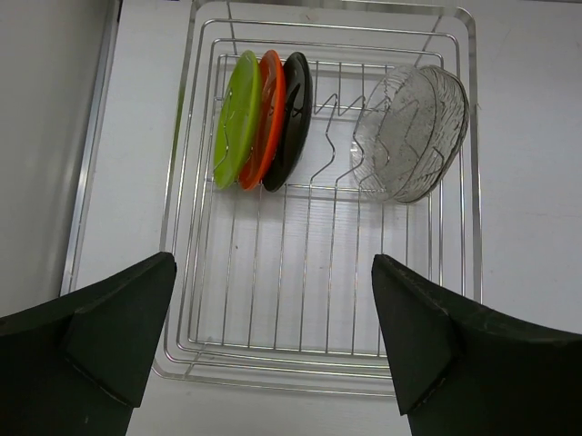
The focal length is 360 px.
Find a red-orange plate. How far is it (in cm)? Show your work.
Location: (271, 113)
Endpoints: (254, 186), (278, 55)
Size in pixels = sqrt((278 - 254)^2 + (186 - 55)^2) = 133 px
Physical size ≈ 13.2 cm
Distance from the camera = focal length * physical size / size in pixels = 360 * 13.2 / 133 = 35.7 cm
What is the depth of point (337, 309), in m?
0.44
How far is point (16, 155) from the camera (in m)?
0.37
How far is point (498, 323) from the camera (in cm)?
7.5
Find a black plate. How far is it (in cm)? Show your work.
Location: (297, 74)
Endpoints: (280, 186), (304, 56)
Size in pixels = sqrt((304 - 280)^2 + (186 - 56)^2) = 132 px
Physical size ≈ 13.2 cm
Distance from the camera = focal length * physical size / size in pixels = 360 * 13.2 / 132 = 36.0 cm
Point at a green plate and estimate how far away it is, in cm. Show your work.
Location: (239, 113)
Endpoints: (222, 188), (254, 54)
Size in pixels = sqrt((254 - 222)^2 + (188 - 54)^2) = 138 px
Physical size ≈ 14.0 cm
Distance from the camera = focal length * physical size / size in pixels = 360 * 14.0 / 138 = 36.5 cm
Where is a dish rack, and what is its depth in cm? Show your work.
Location: (274, 309)
Endpoints: (167, 186), (480, 205)
Size in pixels = sqrt((480 - 167)^2 + (205 - 186)^2) = 314 px
Physical size ≈ 39.9 cm
Distance from the camera = focal length * physical size / size in pixels = 360 * 39.9 / 314 = 45.7 cm
